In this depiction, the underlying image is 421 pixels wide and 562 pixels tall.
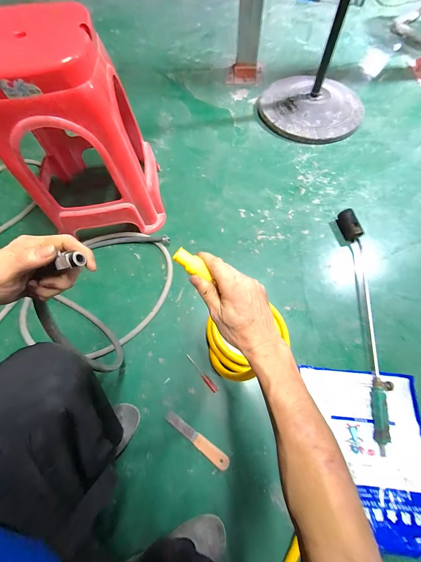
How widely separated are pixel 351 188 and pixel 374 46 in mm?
1105

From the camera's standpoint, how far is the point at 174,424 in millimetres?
585

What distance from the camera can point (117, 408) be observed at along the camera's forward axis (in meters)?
0.582

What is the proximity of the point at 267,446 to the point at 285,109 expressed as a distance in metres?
1.248

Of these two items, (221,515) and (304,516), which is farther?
(221,515)

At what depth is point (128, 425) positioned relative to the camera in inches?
22.08

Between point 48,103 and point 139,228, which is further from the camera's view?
point 139,228

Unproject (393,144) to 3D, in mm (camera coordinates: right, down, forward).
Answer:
(768, -570, 965)

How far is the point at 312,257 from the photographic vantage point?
758mm

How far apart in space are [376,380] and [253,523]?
438 millimetres

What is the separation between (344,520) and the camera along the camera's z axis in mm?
196

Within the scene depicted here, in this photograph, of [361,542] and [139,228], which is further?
[139,228]

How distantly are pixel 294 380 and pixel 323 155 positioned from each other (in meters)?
0.995

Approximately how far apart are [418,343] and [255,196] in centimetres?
67.7

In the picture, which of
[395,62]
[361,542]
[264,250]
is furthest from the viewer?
[395,62]

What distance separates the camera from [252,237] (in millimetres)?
796

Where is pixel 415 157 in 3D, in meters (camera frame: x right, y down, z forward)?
(0.831, -0.499, 0.934)

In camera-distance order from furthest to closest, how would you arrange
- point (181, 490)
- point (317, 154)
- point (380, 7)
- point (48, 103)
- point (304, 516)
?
point (380, 7)
point (317, 154)
point (181, 490)
point (48, 103)
point (304, 516)

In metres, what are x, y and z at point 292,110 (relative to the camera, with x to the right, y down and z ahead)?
(0.357, -0.737, 0.996)

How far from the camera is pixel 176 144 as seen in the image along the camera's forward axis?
990 millimetres

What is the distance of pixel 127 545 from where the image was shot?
0.484 m

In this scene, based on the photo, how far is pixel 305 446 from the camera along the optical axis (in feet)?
0.730

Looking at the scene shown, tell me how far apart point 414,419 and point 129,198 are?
955 millimetres
